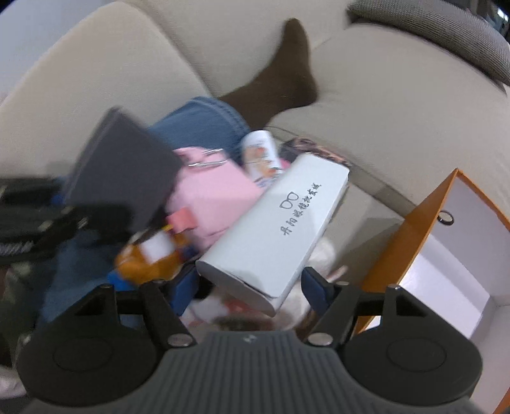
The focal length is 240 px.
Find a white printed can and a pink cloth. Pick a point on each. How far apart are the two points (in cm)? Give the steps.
White printed can: pixel (261, 153), depth: about 27.9 cm
Pink cloth: pixel (210, 194), depth: about 20.1 cm
Difference across the image: about 7.4 cm
Depth difference = 27.9 - 20.1 = 7.8 cm
Distance = sqrt(difference across the image^2 + depth difference^2) = sqrt(7.4^2 + 7.8^2) = 10.8 cm
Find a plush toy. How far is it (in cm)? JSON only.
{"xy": [153, 255], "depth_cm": 19.2}
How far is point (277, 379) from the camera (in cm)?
4.3
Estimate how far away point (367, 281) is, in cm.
21.7
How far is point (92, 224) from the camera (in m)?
0.135
